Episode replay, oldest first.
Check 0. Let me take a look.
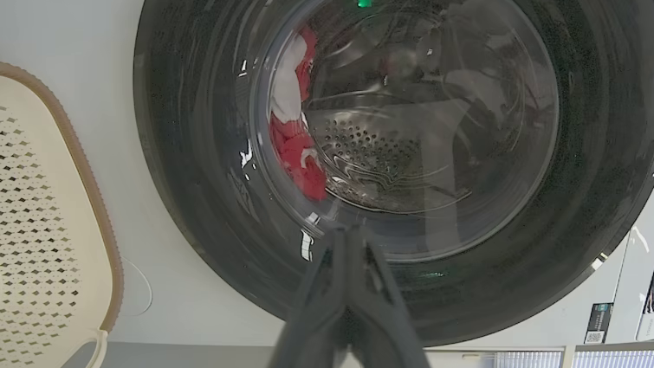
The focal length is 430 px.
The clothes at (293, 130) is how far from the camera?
About 18.0 inches from the camera.
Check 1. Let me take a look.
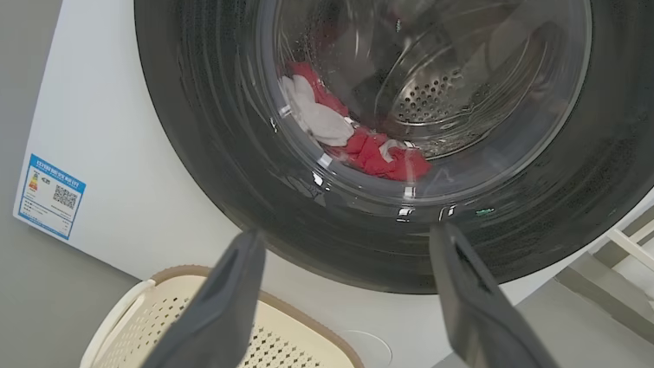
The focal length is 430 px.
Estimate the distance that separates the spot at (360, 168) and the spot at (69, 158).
Approximately 12.0 inches.
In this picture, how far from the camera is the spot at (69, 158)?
Looks like 18.1 inches.
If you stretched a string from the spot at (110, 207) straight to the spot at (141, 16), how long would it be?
roughly 9.3 inches
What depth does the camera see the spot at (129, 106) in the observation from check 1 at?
I'd estimate 16.4 inches.
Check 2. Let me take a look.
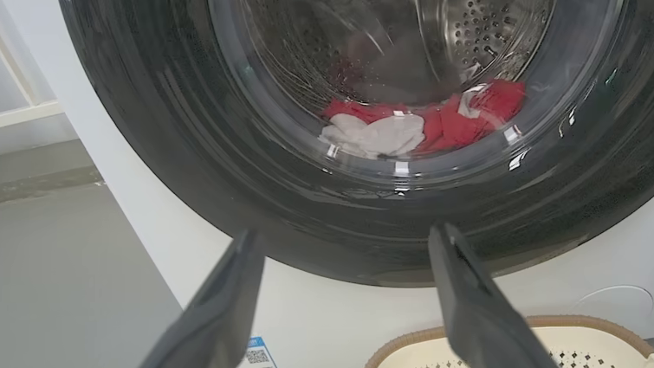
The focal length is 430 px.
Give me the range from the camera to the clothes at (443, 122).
15.3 inches, roughly.
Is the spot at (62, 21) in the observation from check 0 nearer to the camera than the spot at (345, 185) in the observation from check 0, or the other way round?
Going with the spot at (62, 21) in the observation from check 0.
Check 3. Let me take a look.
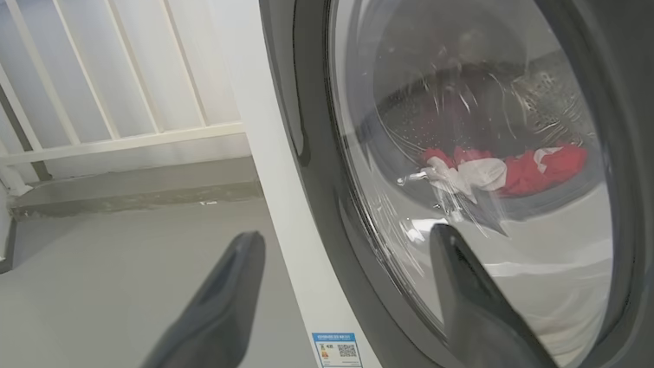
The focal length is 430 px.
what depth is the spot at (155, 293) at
Roughly 37.8 inches.
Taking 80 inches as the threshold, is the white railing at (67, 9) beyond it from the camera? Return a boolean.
false
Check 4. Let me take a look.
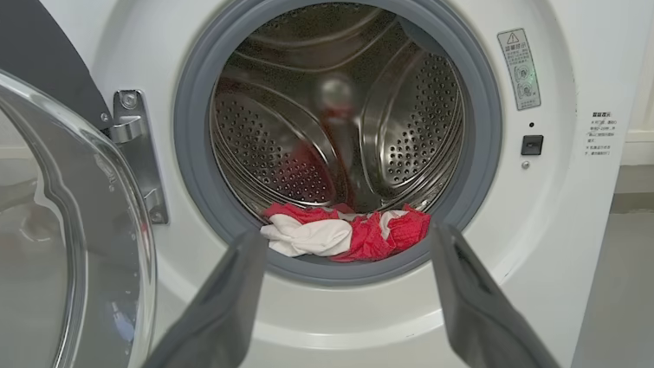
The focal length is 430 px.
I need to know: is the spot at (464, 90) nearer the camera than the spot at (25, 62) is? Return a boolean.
false
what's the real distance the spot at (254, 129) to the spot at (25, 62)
approx 18.2 inches
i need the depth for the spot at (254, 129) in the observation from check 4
Maybe 28.6 inches.
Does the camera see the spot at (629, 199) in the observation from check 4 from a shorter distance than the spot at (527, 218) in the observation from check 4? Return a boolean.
false
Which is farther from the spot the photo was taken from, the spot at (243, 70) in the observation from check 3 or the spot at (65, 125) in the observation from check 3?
That would be the spot at (65, 125) in the observation from check 3.
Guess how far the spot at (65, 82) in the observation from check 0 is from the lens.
Maybe 16.3 inches.
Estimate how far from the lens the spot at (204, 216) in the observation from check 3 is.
It's roughly 48.8 inches from the lens.
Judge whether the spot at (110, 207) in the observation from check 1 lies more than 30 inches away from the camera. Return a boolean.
false
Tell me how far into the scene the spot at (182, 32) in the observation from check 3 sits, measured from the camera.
Looks like 43.3 inches.
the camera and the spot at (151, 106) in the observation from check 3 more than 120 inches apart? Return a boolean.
false
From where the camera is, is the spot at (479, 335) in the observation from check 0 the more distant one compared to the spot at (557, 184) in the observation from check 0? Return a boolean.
true
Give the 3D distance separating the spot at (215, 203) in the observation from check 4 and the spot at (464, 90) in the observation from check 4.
Around 10.6 inches, point to point.
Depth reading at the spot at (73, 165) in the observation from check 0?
Close to 16.6 inches.
